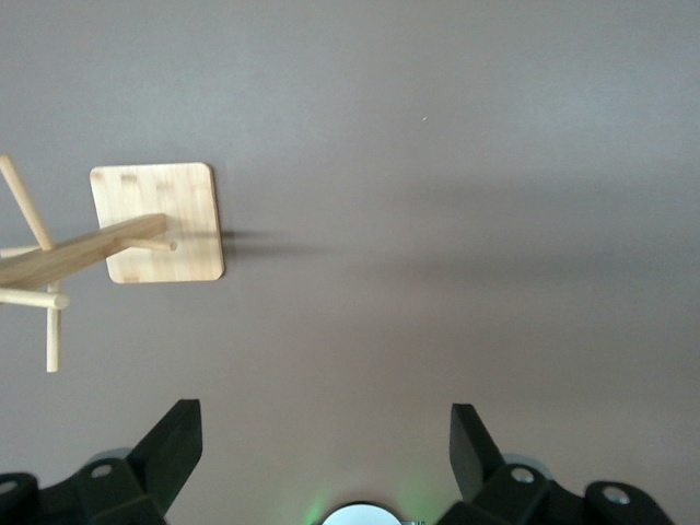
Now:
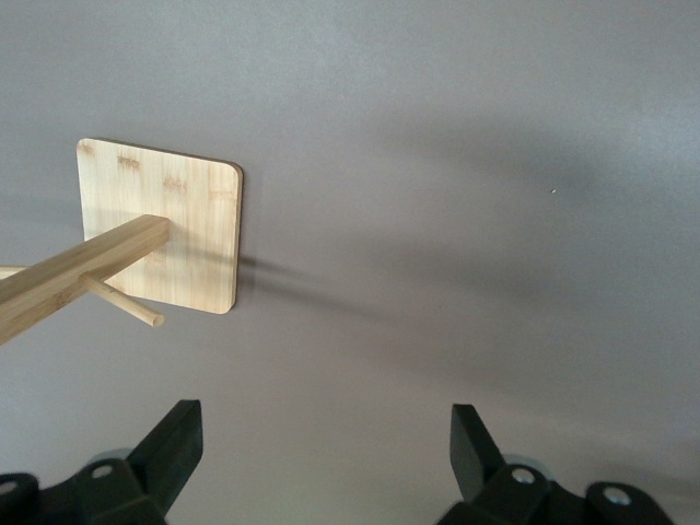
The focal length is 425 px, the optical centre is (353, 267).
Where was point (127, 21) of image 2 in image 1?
[114, 82]
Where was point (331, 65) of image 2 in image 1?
[256, 80]
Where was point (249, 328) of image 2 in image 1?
[239, 288]
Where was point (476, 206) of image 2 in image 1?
[376, 152]
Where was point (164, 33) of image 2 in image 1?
[141, 84]
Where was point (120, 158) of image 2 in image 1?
[122, 176]
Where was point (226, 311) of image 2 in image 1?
[219, 276]
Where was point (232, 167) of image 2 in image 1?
[203, 165]
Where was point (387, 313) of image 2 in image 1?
[338, 248]
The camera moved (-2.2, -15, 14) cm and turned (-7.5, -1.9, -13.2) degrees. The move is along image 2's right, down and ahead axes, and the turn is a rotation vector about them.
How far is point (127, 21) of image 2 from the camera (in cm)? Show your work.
In image 1: (114, 82)
Lens distortion: small
Corrected for the turn = (114, 82) rotated by (7.5, 1.9, 13.2) degrees = (172, -37)
Disparity in y = -37 − 21 = -58 px
Pixels from centre = -37 − 267 = -304 px
Depth = (focal length × move down − pixels from centre × move ahead) ÷ disparity = (425 × (-15) − (-304) × 14) ÷ (-58) = (-6375 − (-4256)) ÷ (-58) = -2119 ÷ (-58) = 36.5 cm
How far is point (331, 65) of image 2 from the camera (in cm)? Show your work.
In image 1: (256, 80)
Lens distortion: small
Corrected for the turn = (256, 80) rotated by (7.5, 1.9, 13.2) degrees = (319, -7)
Disparity in y = -7 − 65 = -72 px
Pixels from centre = -7 − 267 = -274 px
Depth = (focal length × move down − pixels from centre × move ahead) ÷ disparity = (425 × (-15) − (-274) × 14) ÷ (-72) = (-6375 − (-3836)) ÷ (-72) = -2539 ÷ (-72) = 35.3 cm
